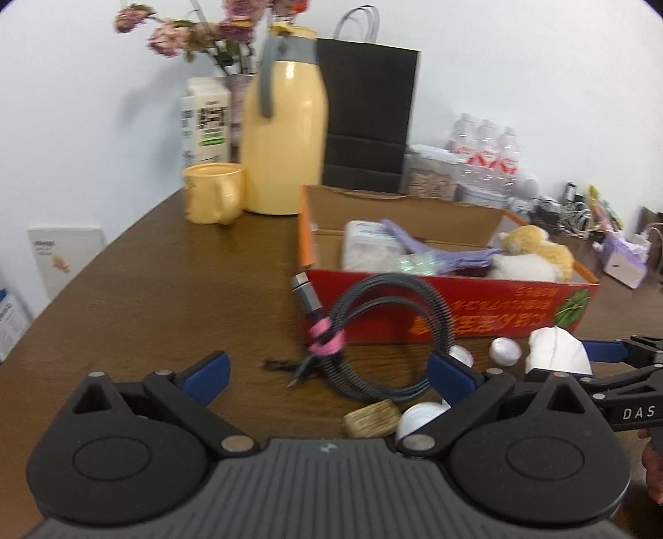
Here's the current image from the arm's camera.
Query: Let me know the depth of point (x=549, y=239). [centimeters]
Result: 60 cm
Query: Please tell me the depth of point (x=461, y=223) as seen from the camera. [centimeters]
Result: 45 cm
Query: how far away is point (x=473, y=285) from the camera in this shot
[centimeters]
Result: 23 cm
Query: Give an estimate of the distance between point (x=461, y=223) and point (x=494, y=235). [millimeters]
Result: 70 mm
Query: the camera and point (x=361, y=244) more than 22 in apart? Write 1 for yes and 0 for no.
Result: 0
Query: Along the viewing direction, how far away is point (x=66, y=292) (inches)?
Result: 10 in
